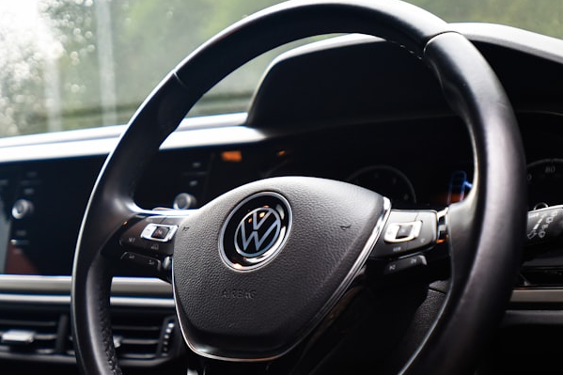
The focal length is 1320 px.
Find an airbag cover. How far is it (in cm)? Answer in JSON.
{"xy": [270, 263], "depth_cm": 90.6}
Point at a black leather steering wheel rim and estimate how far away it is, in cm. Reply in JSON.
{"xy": [467, 238], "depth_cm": 84.0}
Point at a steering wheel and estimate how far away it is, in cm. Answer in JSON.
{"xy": [302, 264], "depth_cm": 89.5}
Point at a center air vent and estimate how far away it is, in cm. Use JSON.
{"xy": [58, 333], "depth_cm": 130.1}
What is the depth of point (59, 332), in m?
1.30
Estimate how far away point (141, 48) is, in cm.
143.1
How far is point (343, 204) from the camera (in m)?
0.92
